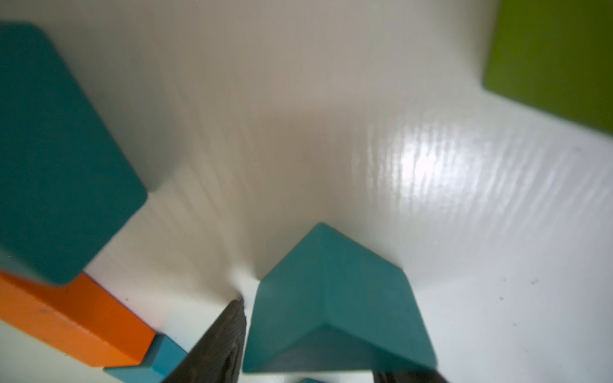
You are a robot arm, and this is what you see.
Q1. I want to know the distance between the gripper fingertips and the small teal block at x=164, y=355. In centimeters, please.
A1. 8.4 centimeters

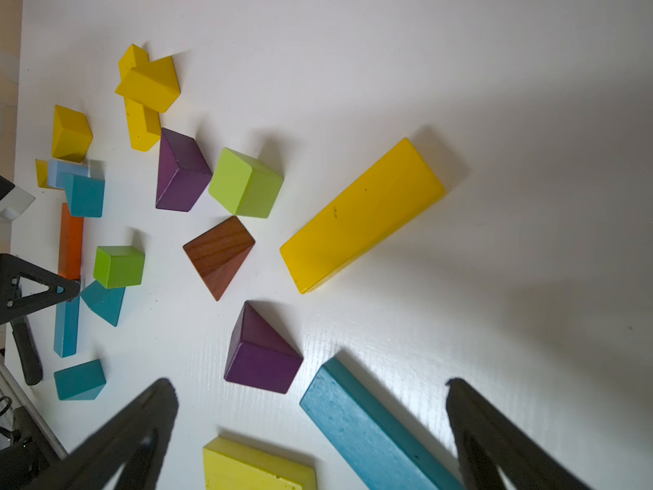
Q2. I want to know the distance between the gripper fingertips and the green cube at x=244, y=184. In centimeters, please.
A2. 10.8 centimeters

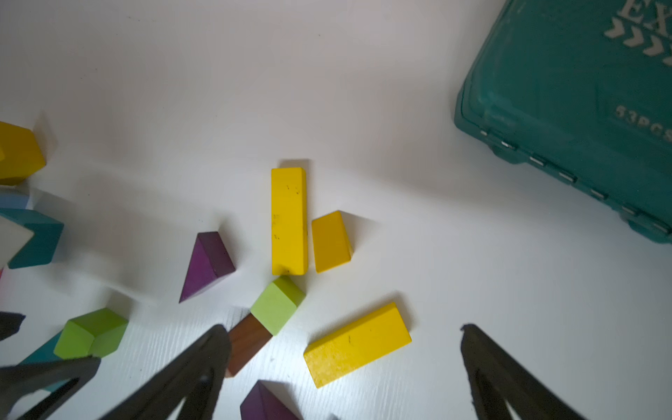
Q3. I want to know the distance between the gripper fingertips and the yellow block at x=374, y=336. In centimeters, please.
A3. 12.2 centimeters

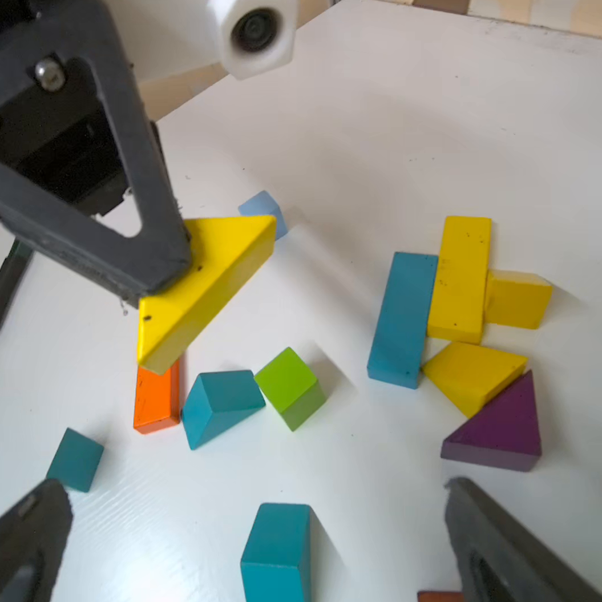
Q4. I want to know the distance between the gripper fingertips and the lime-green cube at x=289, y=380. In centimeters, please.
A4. 13.9 centimeters

